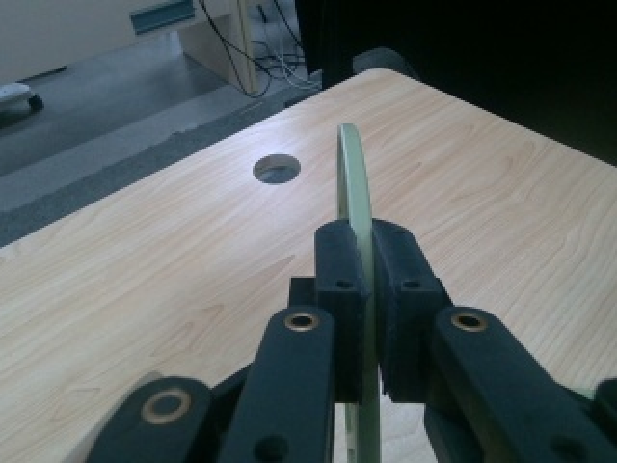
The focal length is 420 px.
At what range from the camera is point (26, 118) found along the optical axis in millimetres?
1628

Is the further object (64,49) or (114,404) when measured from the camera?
(64,49)

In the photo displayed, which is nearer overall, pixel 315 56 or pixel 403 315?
pixel 403 315

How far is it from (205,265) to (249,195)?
3.50 inches

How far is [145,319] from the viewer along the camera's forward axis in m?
0.320

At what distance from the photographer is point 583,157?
424 millimetres

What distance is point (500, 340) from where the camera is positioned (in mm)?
66

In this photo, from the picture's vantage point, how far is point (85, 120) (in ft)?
5.273

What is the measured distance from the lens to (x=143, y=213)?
398 millimetres

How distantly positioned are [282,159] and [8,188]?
4.261 ft

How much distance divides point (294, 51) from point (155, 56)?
2.136 feet

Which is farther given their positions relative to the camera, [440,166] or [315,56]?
[315,56]

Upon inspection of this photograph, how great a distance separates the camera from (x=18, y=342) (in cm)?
31.1

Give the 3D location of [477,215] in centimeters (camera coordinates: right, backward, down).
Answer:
(15.3, -37.6, -1.5)

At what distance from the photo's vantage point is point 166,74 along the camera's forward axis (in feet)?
6.026

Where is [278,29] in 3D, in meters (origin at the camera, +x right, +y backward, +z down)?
(-0.147, -2.081, -1.004)

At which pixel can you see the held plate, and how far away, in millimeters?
[355,191], 119 millimeters

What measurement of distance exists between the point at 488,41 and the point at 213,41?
103.9cm
